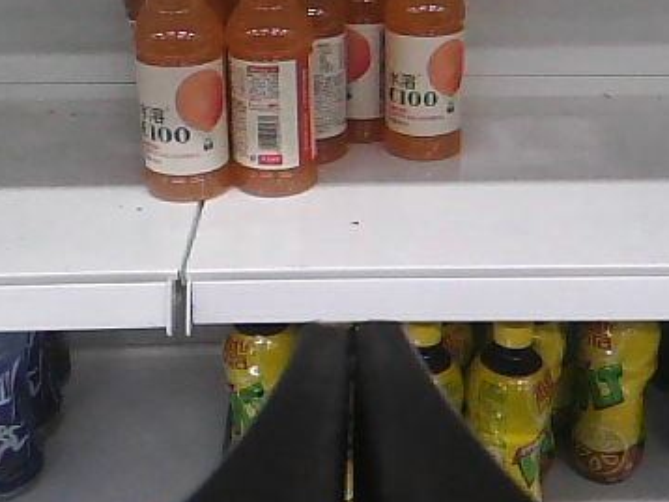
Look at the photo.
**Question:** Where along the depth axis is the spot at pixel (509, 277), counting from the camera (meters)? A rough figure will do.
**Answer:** Around 0.59 meters.

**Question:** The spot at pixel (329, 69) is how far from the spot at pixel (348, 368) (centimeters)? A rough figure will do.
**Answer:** Around 61 centimeters.

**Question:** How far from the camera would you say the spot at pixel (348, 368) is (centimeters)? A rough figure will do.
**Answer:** Around 10 centimeters.

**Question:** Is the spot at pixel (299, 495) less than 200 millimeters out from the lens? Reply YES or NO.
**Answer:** YES.

